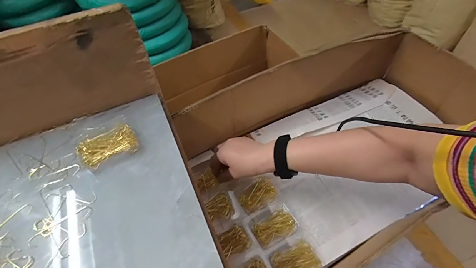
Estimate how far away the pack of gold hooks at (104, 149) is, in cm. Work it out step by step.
Edges: (80, 158), (135, 134)
True size ~ 7.9 cm
Size in pixels = sqrt((135 - 80)**2 + (158 - 134)**2) = 60 px
Focal length ~ 270 px
Depth = focal length * true size / size in pixels = 270 * 7.9 / 60 = 35.5 cm
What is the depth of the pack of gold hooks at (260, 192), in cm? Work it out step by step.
Edges: (241, 206), (273, 184)
True size ~ 7.5 cm
Size in pixels = sqrt((273 - 241)**2 + (206 - 184)**2) = 39 px
Depth = focal length * true size / size in pixels = 270 * 7.5 / 39 = 51.9 cm
